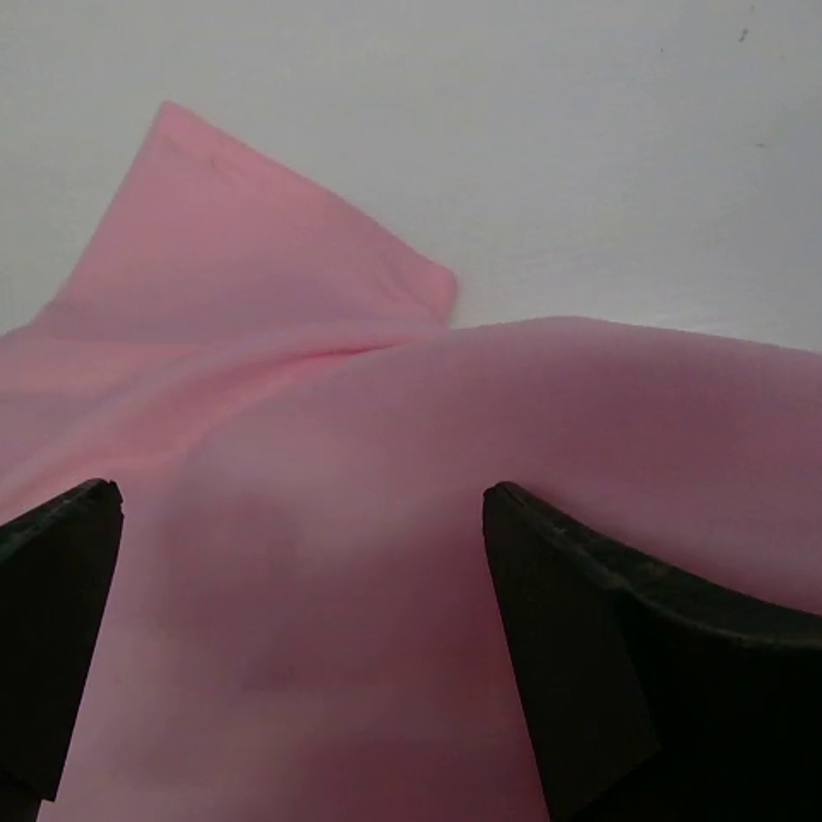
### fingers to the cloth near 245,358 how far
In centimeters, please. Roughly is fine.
13 centimeters

